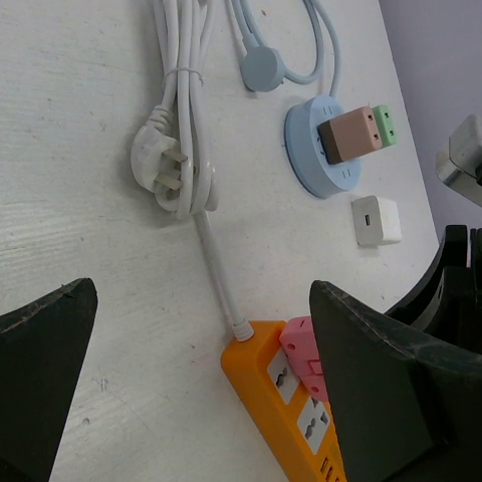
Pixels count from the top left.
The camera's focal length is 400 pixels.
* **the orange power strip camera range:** 275mm.
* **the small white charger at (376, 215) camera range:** 444mm.
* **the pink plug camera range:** 263mm.
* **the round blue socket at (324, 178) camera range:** 375mm.
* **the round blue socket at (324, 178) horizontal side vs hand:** Right.
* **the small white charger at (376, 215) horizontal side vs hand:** Right.
